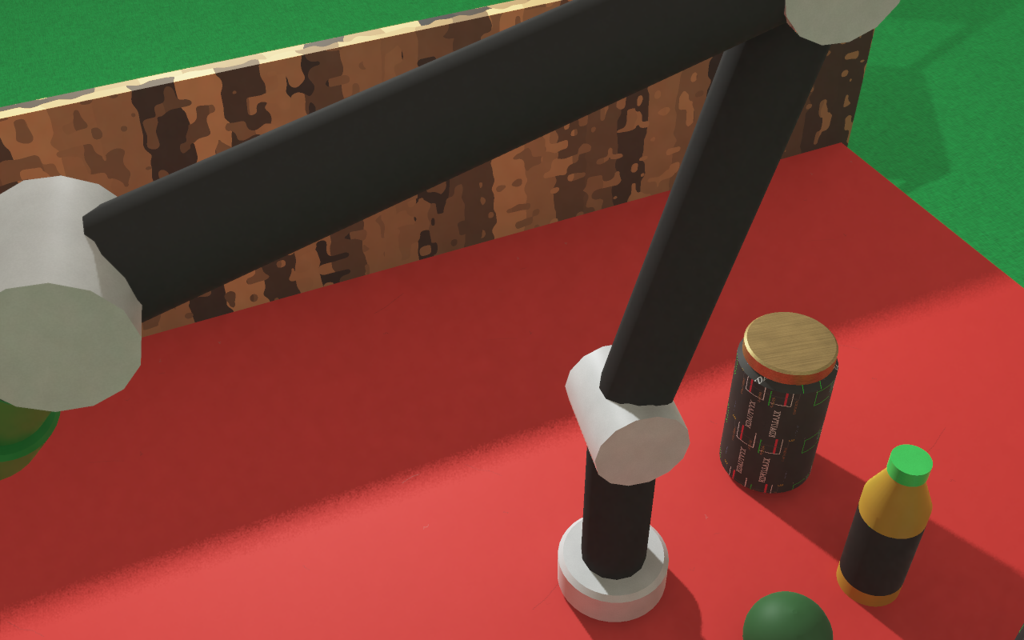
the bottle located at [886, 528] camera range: 32.0 inches
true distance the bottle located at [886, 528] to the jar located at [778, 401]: 5.1 inches
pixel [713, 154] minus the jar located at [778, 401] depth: -10.5 inches
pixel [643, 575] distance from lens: 33.8 inches
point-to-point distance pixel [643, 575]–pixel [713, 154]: 15.2 inches
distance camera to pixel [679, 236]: 25.6 inches
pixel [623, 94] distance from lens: 20.6 inches
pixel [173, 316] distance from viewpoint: 44.3 inches
